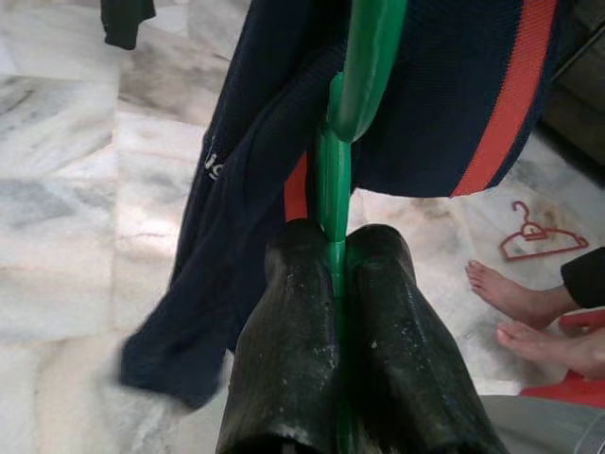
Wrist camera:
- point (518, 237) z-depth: 111.0 cm
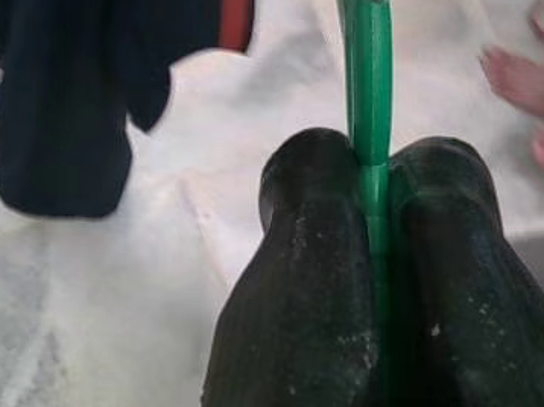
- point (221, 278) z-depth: 78.8 cm
